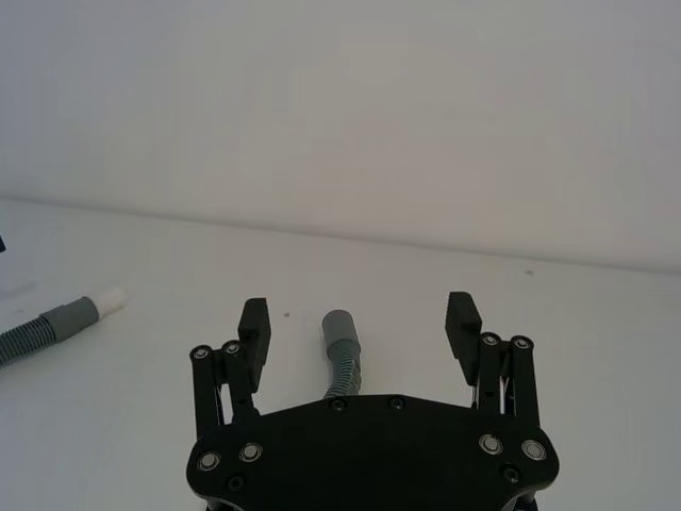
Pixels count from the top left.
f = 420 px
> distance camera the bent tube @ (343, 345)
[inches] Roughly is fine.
13 in
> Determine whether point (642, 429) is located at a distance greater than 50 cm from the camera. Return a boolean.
False
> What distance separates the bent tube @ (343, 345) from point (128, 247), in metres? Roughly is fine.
0.29 m
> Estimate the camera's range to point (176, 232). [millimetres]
494 mm
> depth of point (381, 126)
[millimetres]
428 mm
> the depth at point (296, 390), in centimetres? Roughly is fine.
32 cm
